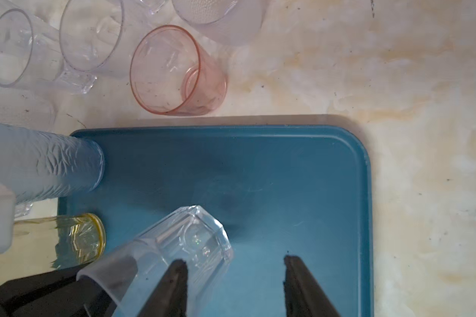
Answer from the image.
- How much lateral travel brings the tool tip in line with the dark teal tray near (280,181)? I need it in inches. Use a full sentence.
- Laterally, the dark teal tray lies away from the gripper tips by 2 in right.
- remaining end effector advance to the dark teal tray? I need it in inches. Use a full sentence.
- Moving straight along its axis, the tool tip reaches the level of the dark teal tray after 6 in.
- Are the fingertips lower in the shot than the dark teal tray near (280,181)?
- Yes.
